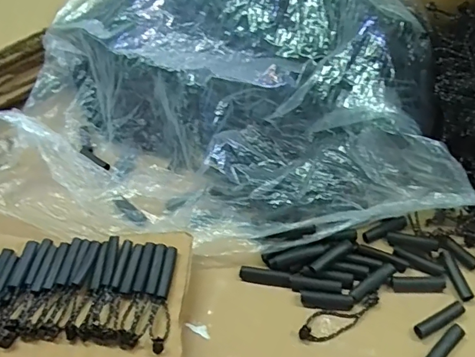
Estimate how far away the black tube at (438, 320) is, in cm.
30.8
